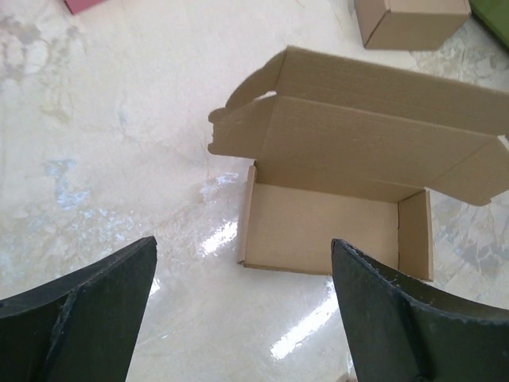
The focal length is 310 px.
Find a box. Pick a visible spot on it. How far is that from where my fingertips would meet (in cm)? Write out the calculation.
Where the fingertips would meet: at (242, 244), depth ≈ 14.8 cm
Box: at (393, 24), depth ≈ 37.1 cm
Forward = object depth - fingertip depth = 37.1 - 14.8 = 22.3 cm
Right of the fingertips ≈ 17.0 cm
Down from the fingertips ≈ -22.9 cm
Straight-line distance = √(forward² + right² + down²) = √(22.3² + 17.0² + (-22.9)²) = 36.2 cm
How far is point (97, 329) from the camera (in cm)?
9.3
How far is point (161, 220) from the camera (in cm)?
31.9
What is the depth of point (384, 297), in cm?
8.6
